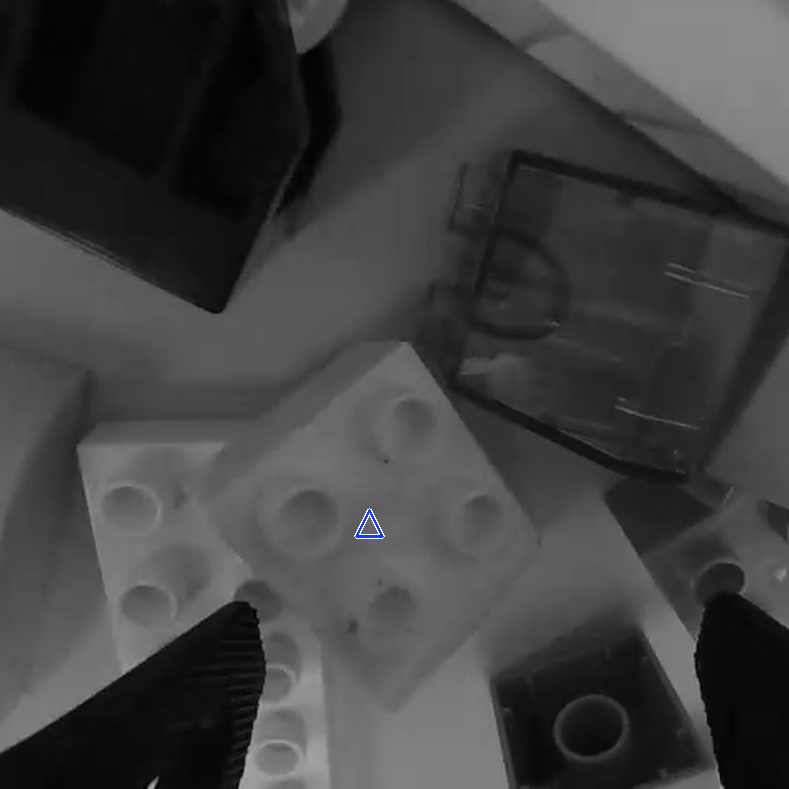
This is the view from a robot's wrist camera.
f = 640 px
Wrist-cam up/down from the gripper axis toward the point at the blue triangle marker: up
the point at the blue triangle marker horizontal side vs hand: left
